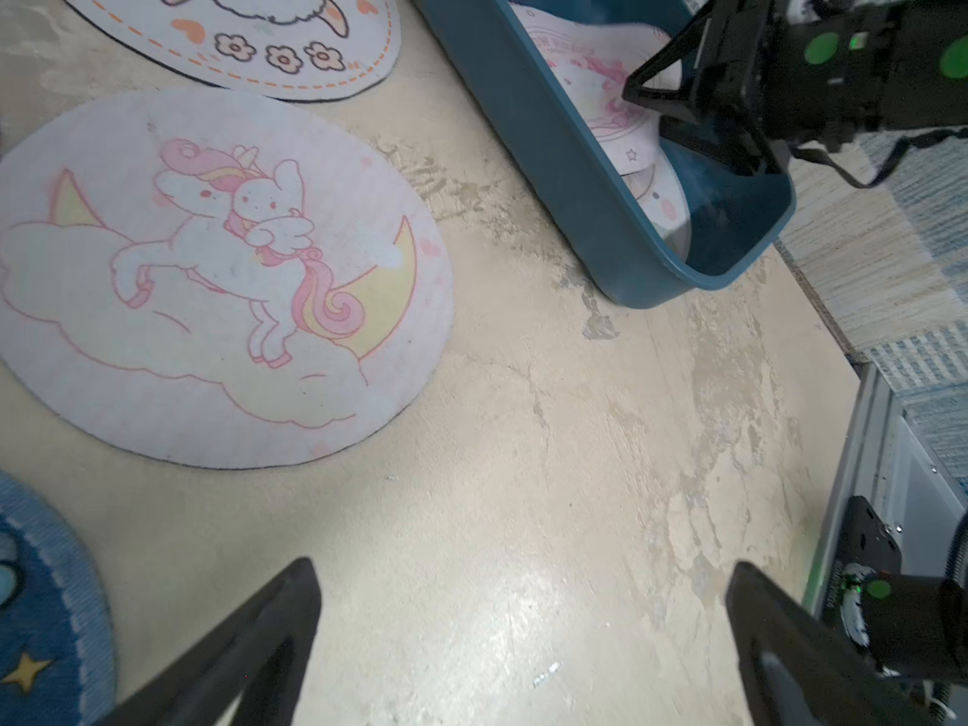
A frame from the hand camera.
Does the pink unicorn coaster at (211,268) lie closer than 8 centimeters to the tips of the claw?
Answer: no
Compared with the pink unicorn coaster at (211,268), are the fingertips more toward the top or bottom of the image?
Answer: bottom
